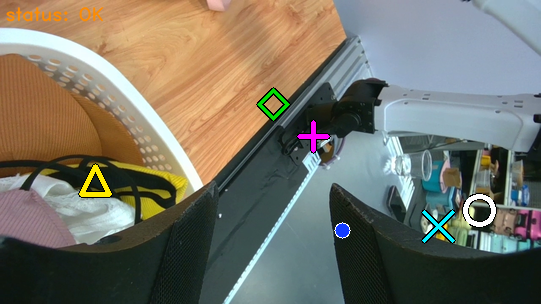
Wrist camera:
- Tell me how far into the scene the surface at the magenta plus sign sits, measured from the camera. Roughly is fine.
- 53 cm
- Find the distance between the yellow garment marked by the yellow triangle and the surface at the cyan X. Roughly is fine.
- 414 cm
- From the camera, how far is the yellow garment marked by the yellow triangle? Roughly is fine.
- 21 cm
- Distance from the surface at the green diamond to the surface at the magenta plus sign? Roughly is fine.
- 10 cm
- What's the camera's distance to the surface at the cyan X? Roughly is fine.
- 354 cm
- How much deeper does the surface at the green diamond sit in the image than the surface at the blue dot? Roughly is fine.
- 36 cm
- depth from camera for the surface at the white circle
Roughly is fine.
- 349 cm
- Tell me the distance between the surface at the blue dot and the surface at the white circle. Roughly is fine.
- 432 cm
